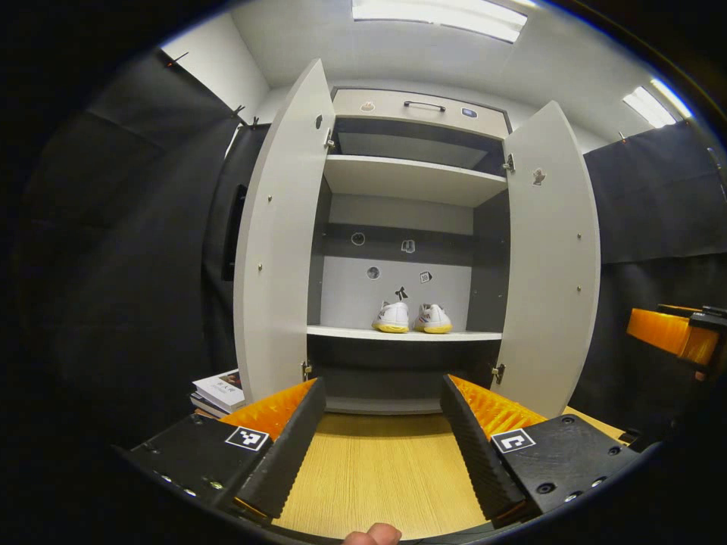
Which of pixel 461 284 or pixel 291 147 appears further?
pixel 461 284

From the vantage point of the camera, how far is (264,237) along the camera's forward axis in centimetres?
27.8

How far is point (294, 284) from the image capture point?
410 mm

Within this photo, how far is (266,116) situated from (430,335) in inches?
51.86

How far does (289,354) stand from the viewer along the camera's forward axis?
381mm

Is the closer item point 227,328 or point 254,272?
point 254,272

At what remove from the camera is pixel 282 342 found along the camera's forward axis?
34.8 centimetres

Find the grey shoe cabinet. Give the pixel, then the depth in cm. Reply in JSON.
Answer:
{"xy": [410, 181], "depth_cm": 59.4}

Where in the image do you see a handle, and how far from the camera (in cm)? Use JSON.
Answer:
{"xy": [425, 106], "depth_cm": 49.2}

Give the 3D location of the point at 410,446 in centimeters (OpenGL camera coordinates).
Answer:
(10.0, -49.3, -44.5)

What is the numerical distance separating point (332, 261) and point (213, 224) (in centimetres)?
55.4

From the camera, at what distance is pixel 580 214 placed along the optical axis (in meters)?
0.26

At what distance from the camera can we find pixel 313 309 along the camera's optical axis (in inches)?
24.75

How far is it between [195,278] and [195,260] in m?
0.08

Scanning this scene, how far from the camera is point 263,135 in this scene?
911 mm

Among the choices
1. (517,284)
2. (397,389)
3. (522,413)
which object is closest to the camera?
(522,413)

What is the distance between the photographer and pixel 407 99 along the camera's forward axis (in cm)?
49.3

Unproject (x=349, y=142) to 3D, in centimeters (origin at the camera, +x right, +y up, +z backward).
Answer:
(-5.4, 44.4, -63.5)

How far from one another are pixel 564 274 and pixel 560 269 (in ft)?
0.04
